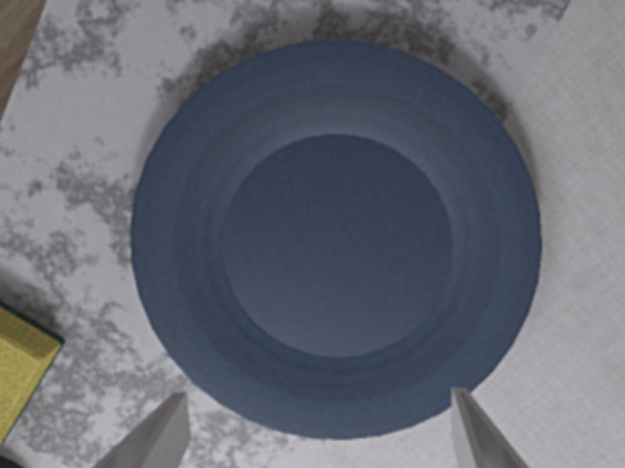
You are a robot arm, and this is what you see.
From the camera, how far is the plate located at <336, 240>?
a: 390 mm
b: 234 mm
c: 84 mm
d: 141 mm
a
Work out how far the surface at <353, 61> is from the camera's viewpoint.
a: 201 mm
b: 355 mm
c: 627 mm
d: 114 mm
b
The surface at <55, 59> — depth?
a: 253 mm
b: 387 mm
b
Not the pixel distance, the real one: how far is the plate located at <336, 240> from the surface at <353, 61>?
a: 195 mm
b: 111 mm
b
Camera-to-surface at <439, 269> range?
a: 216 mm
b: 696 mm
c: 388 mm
c
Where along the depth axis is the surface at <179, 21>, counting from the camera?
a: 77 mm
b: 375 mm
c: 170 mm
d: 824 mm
b
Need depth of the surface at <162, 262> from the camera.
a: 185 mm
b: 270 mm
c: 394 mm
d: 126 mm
c
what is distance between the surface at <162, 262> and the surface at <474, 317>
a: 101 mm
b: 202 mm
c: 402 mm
b
